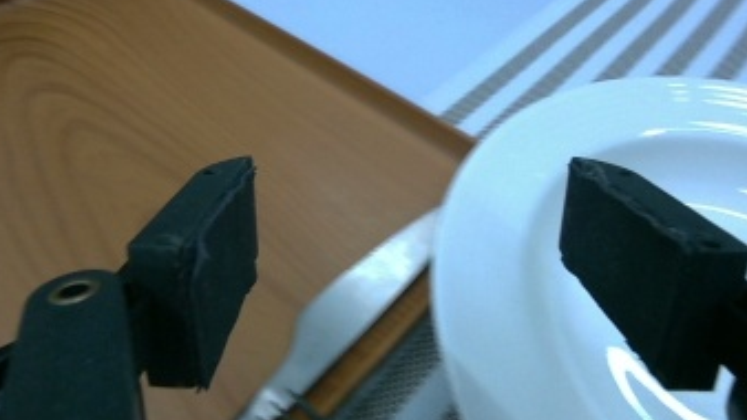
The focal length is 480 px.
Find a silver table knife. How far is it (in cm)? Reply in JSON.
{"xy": [348, 308], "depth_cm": 16.9}
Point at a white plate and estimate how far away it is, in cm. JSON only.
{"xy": [732, 144], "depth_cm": 19.3}
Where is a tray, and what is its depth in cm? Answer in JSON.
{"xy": [93, 80], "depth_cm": 27.8}
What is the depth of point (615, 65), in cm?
27.3
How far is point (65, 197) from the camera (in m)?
0.22
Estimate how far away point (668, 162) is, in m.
0.20
